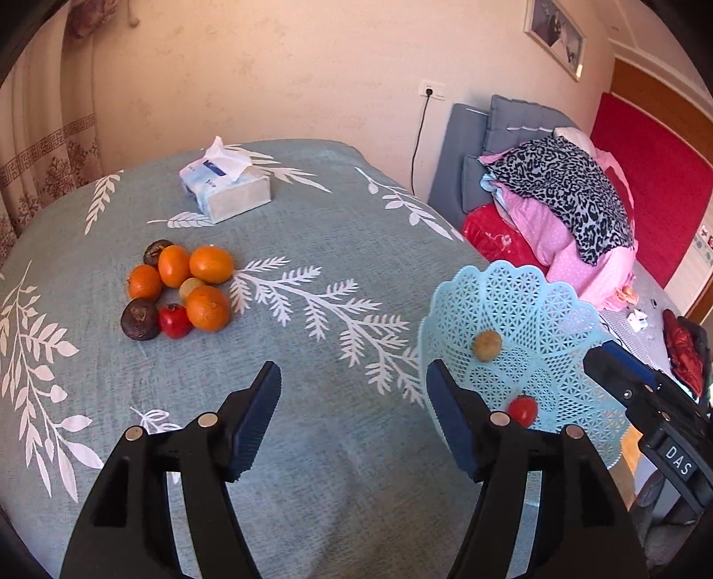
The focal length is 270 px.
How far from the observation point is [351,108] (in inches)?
40.58

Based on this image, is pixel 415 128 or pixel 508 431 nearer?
pixel 508 431

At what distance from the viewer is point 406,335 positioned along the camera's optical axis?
24.3cm

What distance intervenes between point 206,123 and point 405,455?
3.839ft

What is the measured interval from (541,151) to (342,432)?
1675 millimetres

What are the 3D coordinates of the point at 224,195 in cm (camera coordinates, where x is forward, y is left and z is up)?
(29.4, 15.8, 12.1)

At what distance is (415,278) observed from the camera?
291mm

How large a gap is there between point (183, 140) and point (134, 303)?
979mm

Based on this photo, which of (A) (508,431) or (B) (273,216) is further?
(B) (273,216)

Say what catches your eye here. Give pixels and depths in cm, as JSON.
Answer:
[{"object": "tissue pack", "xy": [227, 187], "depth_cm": 29.3}, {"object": "table", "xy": [339, 214], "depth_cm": 35.7}]

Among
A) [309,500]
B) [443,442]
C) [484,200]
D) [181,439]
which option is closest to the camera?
[181,439]

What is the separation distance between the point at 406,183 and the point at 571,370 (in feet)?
4.815

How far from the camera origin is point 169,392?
16.8cm

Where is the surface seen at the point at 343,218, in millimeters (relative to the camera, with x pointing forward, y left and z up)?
(353, 13, 101)

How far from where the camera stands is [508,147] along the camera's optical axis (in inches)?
48.39

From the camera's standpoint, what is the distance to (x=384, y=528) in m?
0.125

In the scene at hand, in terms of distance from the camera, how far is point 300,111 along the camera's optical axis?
0.948 metres

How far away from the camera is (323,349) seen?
0.722 ft
